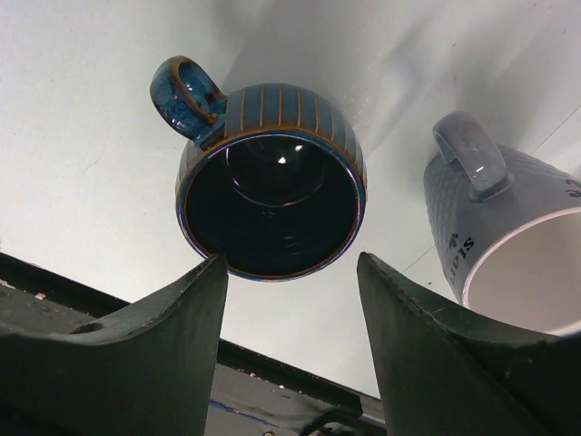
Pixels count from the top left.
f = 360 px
side offset the dark blue ribbed mug near (273, 182): 0.3 inches left
